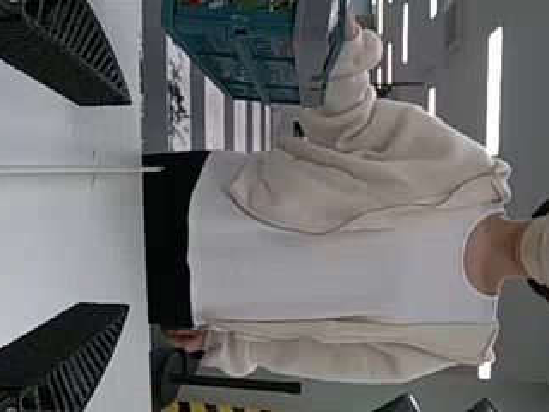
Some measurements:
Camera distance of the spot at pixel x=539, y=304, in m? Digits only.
2.962

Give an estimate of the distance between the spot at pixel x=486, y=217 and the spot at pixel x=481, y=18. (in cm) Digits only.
446.4

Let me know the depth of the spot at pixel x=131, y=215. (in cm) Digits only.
61.6

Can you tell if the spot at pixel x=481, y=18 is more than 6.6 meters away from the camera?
No

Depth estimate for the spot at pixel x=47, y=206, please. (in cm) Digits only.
43.4

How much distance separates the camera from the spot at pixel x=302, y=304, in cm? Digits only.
67.3

